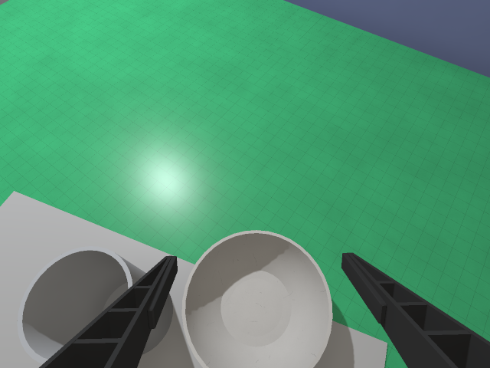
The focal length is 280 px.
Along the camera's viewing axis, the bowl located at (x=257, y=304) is 0.280 metres out.
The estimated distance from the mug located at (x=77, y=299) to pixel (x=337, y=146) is 0.335 metres.
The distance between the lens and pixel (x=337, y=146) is 0.379 metres.
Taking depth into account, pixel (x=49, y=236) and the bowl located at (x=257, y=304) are 0.246 metres apart.
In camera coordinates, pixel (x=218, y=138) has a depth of 0.389 metres.
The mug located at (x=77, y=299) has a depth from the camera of 0.238 metres.
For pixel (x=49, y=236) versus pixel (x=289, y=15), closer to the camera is pixel (x=49, y=236).
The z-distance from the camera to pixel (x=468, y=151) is 0.372 metres.
